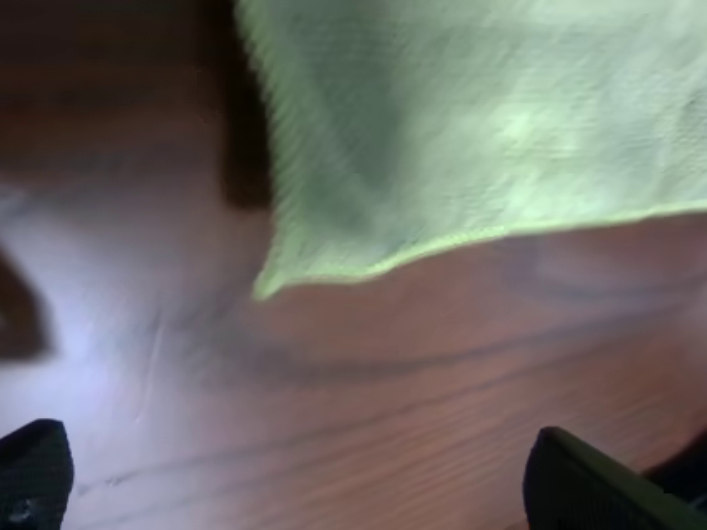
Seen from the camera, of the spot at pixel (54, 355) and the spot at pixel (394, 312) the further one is the spot at pixel (394, 312).
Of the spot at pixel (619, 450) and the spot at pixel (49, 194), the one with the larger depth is the spot at pixel (619, 450).
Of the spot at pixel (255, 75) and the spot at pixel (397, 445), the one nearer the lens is the spot at pixel (255, 75).
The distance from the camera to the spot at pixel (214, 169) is 4.1 inches.
